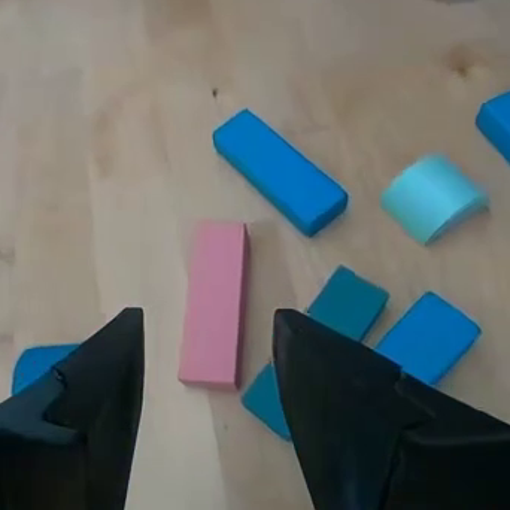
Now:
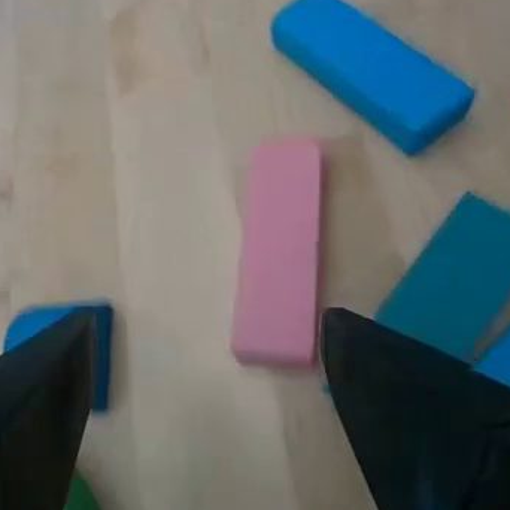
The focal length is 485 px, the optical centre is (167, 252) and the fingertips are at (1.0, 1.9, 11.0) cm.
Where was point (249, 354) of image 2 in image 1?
[192, 380]
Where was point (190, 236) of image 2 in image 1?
[150, 291]
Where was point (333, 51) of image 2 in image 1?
[255, 160]
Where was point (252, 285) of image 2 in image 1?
[194, 330]
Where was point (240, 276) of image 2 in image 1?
[186, 323]
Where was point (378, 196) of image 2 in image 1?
[285, 265]
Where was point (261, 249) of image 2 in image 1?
[201, 303]
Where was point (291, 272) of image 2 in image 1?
[221, 320]
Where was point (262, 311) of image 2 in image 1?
[201, 349]
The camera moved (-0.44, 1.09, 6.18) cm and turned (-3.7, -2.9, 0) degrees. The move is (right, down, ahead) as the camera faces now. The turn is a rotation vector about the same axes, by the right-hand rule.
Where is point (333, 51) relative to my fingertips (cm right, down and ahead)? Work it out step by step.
In image 1: (255, 160)
Lens distortion: small
Corrected for the turn = (255, 160) rotated by (3.7, 2.9, 0) degrees = (282, 126)
Parallax in y = 126 - 51 = 75 px
Pixels from centre = 126 - 252 = -126 px
Depth = (focal length × move down - pixels from centre × move ahead) / parallax = (485 × 1.09 - (-126) × 6.18) / 75 = (528.65 - (-778.68)) / 75 = 1307.33 / 75 = 17.4 cm
Right of the camera = (x - centre x) × depth / focal length = (333 - 167) × 17.4 / 485 = 6.0 cm
Down from the camera = (y - centre y) × depth / focal length = (51 - 252) × 17.4 / 485 = -7.2 cm
Offset = (right, down, depth) - fingertips = (6.0, -7.2, 17.4) - (1.0, 1.9, 11.0) = (5.0, -9.1, 6.4) cm
Between the fingers? no
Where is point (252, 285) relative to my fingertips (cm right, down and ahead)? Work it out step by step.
In image 1: (194, 330)
Lens distortion: small
Corrected for the turn = (194, 330) rotated by (3.7, 2.9, 0) degrees = (218, 298)
Parallax in x = 218 - 252 = -34 px
Pixels from centre = 218 - 167 = 51 px
Depth = (focal length × move right - pixels from centre × move ahead) / parallax = (485 × (-0.44) - 51 × 6.18) / (-34) = (-213.4 - 315.18) / (-34) = -528.58 / (-34) = 15.5 cm
Right of the camera = (x - centre x) × depth / focal length = (252 - 167) × 15.5 / 485 = 2.7 cm
Down from the camera = (y - centre y) × depth / focal length = (285 - 252) × 15.5 / 485 = 1.1 cm
Offset = (right, down, depth) - fingertips = (2.7, 1.1, 15.5) - (1.0, 1.9, 11.0) = (1.7, -0.8, 4.5) cm
Between the fingers? no
